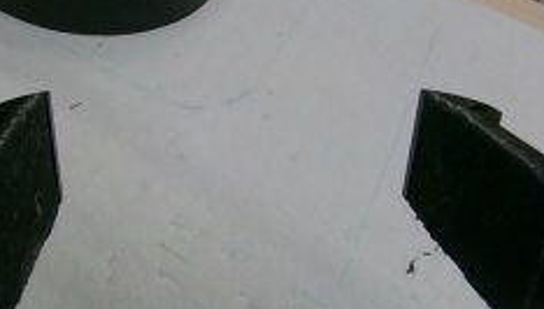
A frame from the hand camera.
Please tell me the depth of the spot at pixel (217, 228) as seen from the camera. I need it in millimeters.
The spot at pixel (217, 228) is at a depth of 196 millimeters.
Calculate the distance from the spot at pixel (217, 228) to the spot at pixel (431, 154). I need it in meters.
The spot at pixel (217, 228) and the spot at pixel (431, 154) sit about 0.103 meters from each other.
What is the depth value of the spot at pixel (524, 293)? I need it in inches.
The camera sees the spot at pixel (524, 293) at a depth of 3.5 inches.
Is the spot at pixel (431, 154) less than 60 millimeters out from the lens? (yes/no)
no
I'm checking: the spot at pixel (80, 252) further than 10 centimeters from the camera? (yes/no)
yes
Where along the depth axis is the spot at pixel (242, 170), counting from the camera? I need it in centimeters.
The depth of the spot at pixel (242, 170) is 21.7 centimeters.
